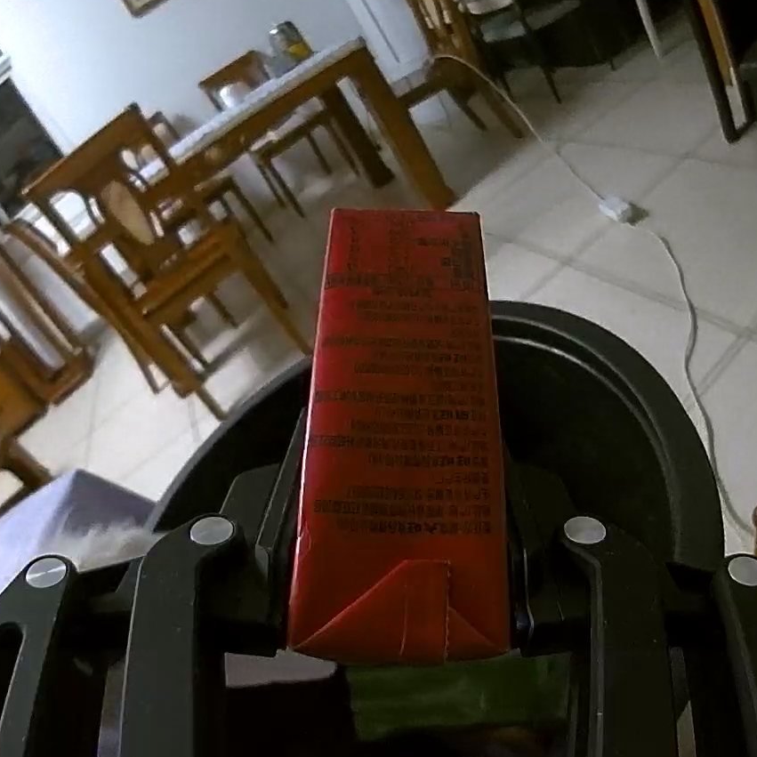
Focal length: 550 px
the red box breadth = 1.2 in
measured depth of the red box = 3.1 in
